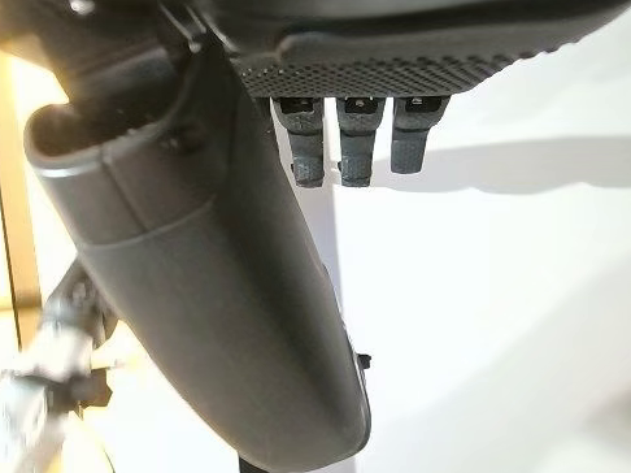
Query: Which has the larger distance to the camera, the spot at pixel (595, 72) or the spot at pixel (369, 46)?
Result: the spot at pixel (595, 72)
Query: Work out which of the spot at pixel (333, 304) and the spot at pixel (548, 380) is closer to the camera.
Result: the spot at pixel (333, 304)
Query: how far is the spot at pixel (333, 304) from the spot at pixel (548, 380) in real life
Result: 322 mm
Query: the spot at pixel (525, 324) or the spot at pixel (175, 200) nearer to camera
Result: the spot at pixel (175, 200)
